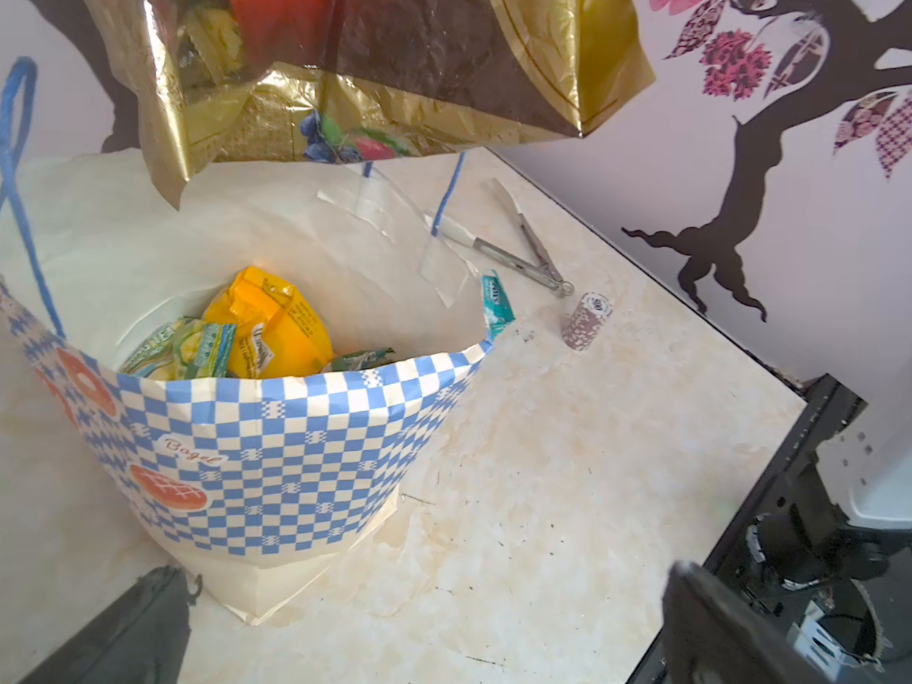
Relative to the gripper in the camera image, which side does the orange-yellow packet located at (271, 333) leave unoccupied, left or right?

right

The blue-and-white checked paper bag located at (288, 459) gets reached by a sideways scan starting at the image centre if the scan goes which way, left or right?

left

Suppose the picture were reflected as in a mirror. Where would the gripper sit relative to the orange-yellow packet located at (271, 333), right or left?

left

